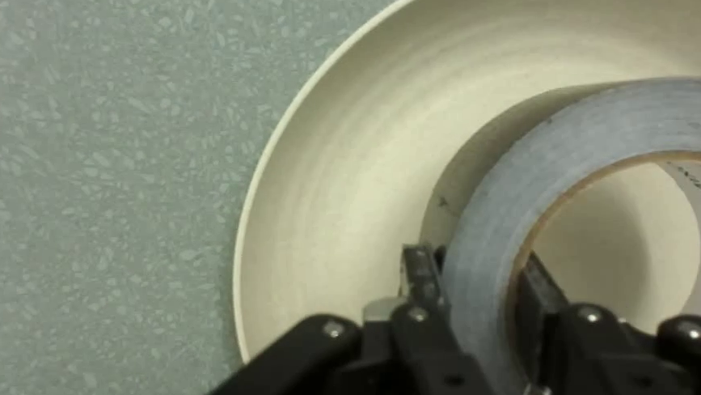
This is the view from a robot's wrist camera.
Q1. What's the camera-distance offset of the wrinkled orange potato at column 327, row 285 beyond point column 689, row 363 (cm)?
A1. No wrinkled orange potato in view.

Q2. Can you see the tape roll? Reply YES or NO.
A2. YES.

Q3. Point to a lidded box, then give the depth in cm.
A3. Lidded box not found.

